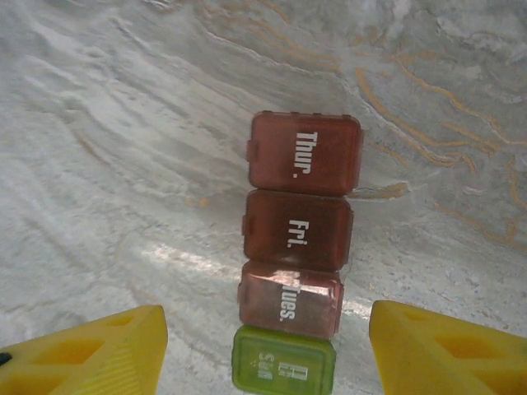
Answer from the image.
Can you confirm the containers at (300, 223) lies to the right of the end effector?
Answer:
yep
Advance the TCP 0.78 in along its approach direction: would it remain short of the containers at (300, 223)?
Answer:
yep
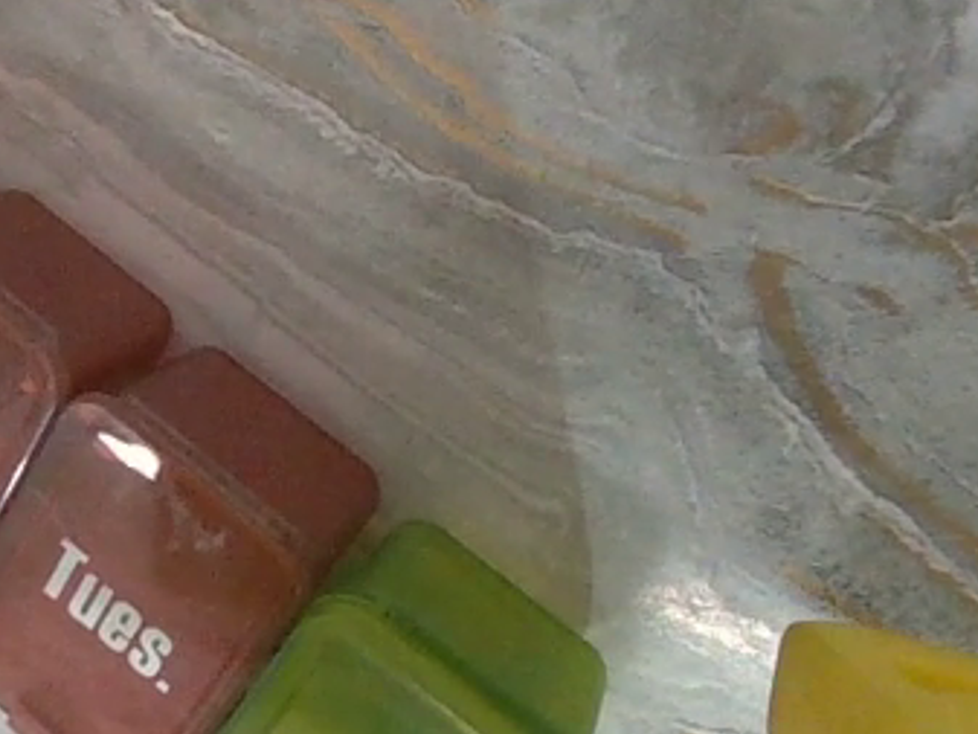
Can you confirm the containers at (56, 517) lies to the right of the end effector?
Answer:
nope
Advance the TCP 1.1 in along its approach direction: would it remain short of the containers?
Answer:
nope
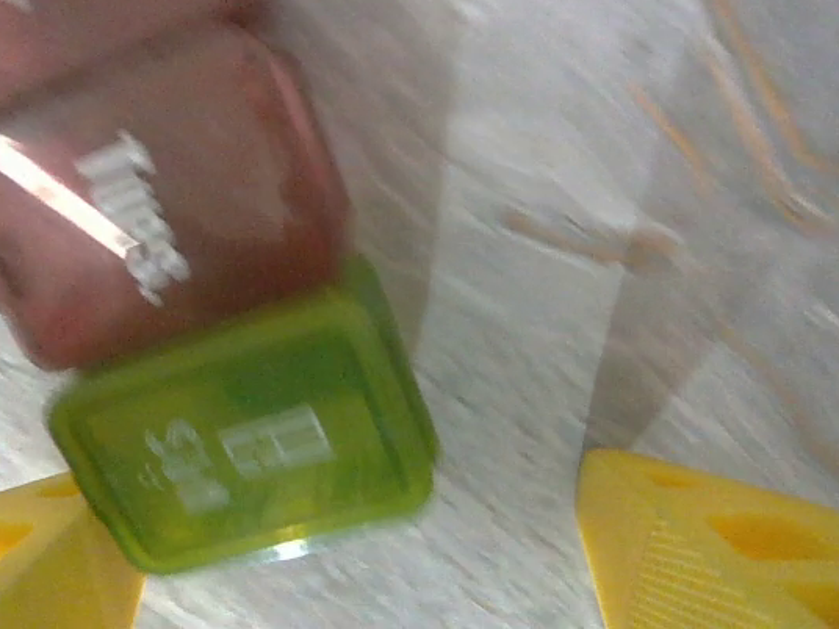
Can you confirm the containers at (171, 269) lies to the right of the end effector?
Answer:
nope
